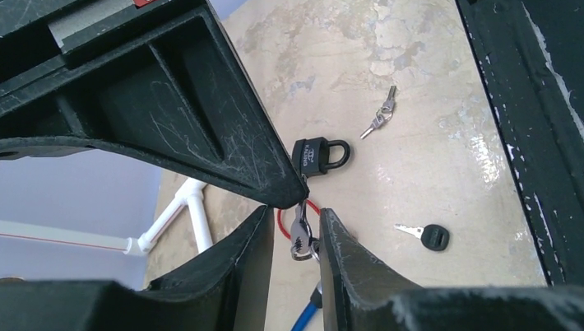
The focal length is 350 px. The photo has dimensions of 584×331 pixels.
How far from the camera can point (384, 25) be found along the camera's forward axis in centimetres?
51.2

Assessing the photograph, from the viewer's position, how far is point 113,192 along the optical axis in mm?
784

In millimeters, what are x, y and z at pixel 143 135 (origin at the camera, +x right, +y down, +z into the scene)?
(-57, -12, 139)

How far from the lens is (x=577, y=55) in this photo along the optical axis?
315mm

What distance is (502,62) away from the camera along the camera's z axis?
1.206 feet

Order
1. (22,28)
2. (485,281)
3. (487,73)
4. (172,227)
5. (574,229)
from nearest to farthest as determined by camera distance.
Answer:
1. (22,28)
2. (574,229)
3. (485,281)
4. (487,73)
5. (172,227)

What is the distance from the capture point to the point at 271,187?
0.14 meters

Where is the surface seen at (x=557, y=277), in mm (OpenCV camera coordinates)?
(221, 93, 280)

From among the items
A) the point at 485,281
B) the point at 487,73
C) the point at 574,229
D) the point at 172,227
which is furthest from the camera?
the point at 172,227

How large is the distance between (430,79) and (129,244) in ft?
2.11

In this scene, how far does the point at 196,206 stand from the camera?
653mm

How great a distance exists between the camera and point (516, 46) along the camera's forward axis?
36.1 centimetres

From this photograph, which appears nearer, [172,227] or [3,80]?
[3,80]

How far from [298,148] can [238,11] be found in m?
0.52

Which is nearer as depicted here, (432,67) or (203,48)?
(203,48)

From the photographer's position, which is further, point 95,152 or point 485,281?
point 95,152

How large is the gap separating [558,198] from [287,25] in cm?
55.6

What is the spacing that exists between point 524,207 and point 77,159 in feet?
2.58

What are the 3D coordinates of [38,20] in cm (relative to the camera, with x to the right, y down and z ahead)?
(-7.9, -4.5, 11.4)

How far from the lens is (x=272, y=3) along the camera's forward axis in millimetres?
761

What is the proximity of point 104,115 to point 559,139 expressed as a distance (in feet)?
1.18

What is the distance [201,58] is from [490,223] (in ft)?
1.03

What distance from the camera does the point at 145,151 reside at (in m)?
0.14
